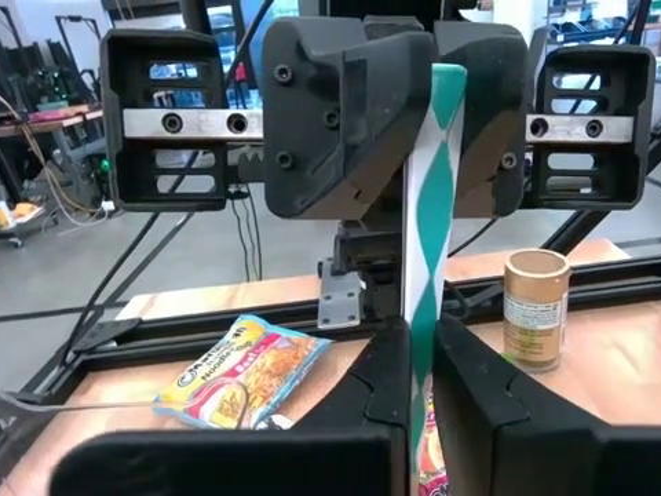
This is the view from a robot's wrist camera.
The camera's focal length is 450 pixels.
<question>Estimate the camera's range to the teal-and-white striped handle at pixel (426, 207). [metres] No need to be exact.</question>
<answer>Roughly 0.09 metres.</answer>
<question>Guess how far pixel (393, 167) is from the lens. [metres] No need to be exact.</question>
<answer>Its depth is about 0.10 metres.</answer>
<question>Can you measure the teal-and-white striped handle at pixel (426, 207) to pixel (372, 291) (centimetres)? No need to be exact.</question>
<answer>About 44 centimetres.</answer>
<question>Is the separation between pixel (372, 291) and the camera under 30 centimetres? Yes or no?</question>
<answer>No.</answer>
